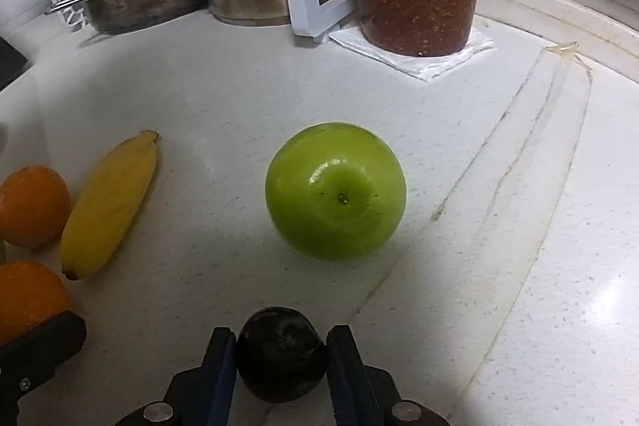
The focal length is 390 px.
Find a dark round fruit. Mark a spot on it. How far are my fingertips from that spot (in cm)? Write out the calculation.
Where the fingertips would meet: at (283, 342), depth ≈ 12.9 cm
Dark round fruit: at (281, 364), depth ≈ 10.9 cm
Forward = object depth - fingertip depth = 10.9 - 12.9 = -2.0 cm
Right of the fingertips ≈ -0.1 cm
Down from the fingertips ≈ 0.1 cm
Straight-line distance = √(forward² + right² + down²) = √((-2.0)² + (-0.1)² + 0.1²) = 2.0 cm
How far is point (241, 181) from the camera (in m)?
0.19
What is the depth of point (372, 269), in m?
0.15
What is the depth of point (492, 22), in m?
0.28
